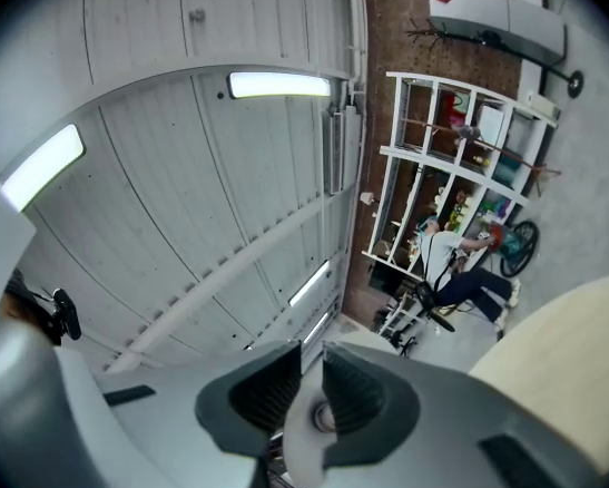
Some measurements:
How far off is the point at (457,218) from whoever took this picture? ~188 cm.
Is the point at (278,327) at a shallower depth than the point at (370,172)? No.
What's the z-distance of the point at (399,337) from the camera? ~309 cm.
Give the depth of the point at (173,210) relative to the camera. ~123 cm.
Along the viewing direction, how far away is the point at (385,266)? ~321 cm.
